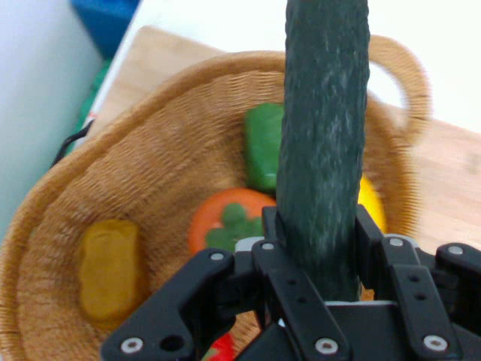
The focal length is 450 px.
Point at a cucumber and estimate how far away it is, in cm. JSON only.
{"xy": [319, 172], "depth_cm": 16.5}
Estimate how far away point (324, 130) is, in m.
0.164
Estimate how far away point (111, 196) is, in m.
0.432
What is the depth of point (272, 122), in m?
0.392
